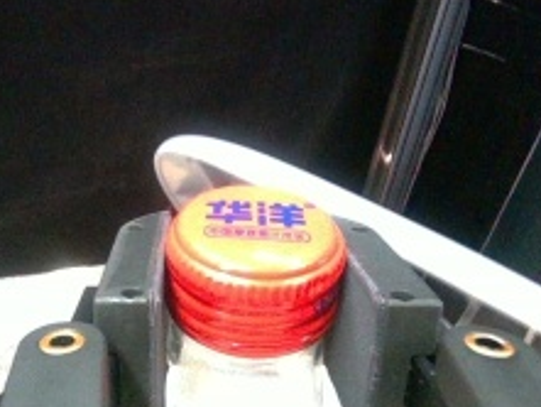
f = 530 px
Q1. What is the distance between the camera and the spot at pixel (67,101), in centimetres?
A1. 107.3

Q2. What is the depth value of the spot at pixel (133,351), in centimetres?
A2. 7.3

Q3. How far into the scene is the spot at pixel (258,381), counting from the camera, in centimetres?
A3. 8.7

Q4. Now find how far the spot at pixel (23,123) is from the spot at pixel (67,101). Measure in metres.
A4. 0.103

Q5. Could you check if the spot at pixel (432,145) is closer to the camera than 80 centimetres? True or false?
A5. False.

